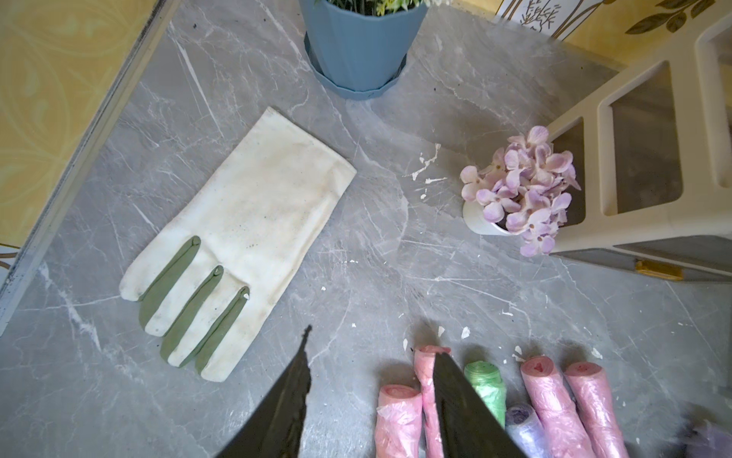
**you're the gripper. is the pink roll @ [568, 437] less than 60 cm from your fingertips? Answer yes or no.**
Yes.

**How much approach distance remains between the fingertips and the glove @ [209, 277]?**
14.6 cm ahead.

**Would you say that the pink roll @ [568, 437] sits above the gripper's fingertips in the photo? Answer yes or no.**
No.

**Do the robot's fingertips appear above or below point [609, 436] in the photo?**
The robot's fingertips appear above point [609, 436] in the photo.

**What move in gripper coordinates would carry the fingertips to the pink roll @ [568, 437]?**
Go 19.9 cm to the right, 20.7 cm down and 7.4 cm forward.

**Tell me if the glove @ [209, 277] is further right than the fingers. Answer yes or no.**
No.

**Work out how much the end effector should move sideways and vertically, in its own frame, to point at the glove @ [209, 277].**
The alignment correction needed for the glove @ [209, 277] in the gripper's own frame is 16.1 cm to the left and 7.6 cm down.

